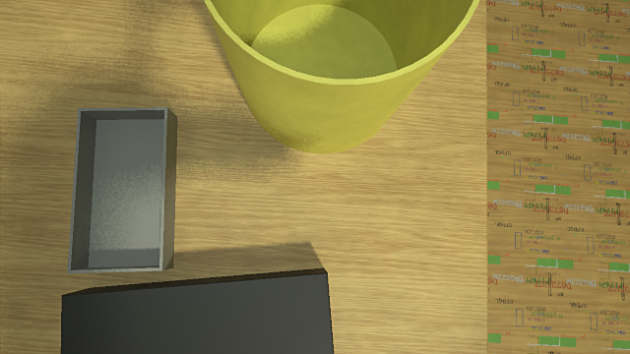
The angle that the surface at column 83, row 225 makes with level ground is 90 deg.
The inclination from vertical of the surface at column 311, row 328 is 90 deg.
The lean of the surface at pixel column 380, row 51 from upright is 90 deg.
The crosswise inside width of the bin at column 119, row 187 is 59 mm.
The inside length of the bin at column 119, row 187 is 113 mm.
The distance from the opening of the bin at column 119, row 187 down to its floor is 22 mm.
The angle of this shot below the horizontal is 81 deg.
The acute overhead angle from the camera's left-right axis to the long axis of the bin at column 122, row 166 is 89 deg.
